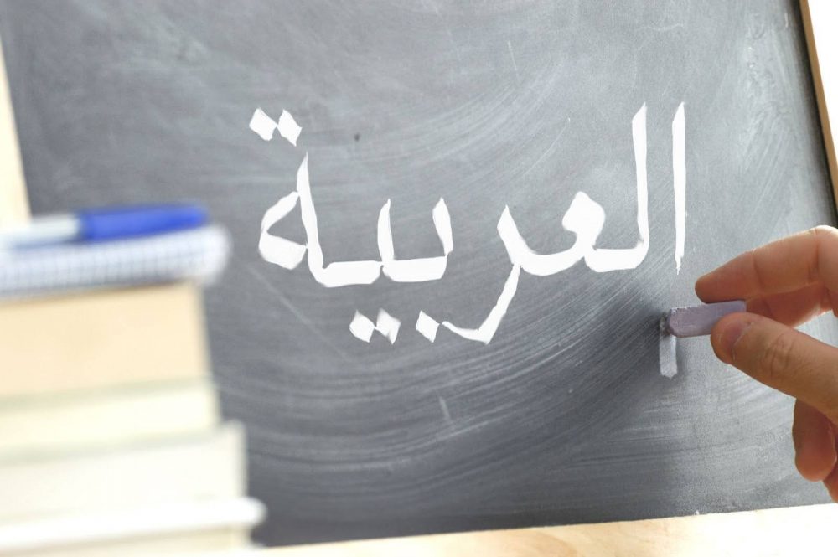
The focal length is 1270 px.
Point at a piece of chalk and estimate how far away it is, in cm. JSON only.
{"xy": [700, 317], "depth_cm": 45.1}
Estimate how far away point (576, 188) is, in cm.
44.4
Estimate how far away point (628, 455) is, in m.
0.444
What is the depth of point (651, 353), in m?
0.453
